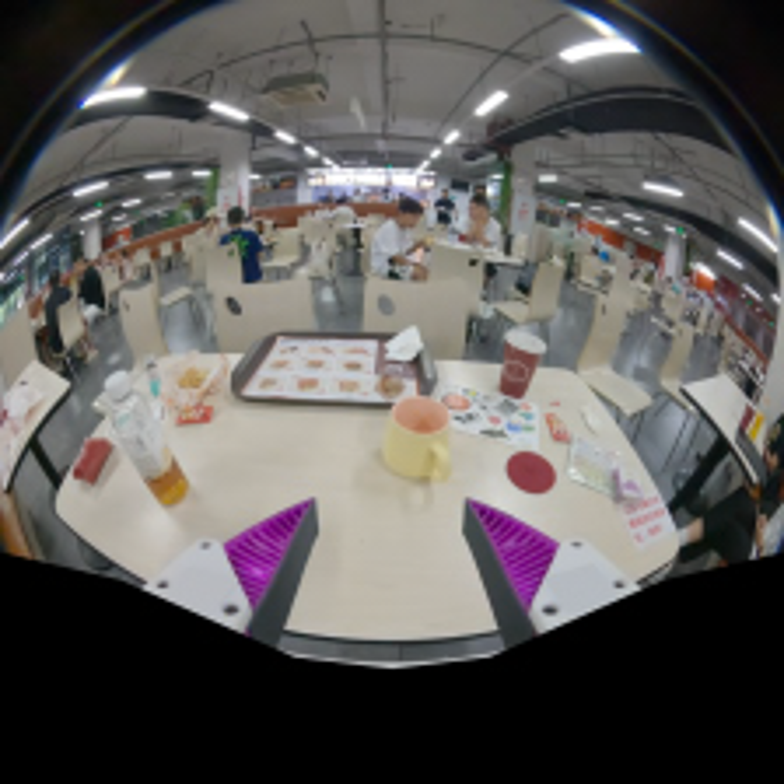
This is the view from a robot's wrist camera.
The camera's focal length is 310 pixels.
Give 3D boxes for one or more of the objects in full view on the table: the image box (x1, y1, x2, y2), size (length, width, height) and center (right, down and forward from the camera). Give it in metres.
yellow mug: [382, 396, 452, 480]; [0.101, 0.095, 0.089]; [0.043, 0.072, 0.437] m

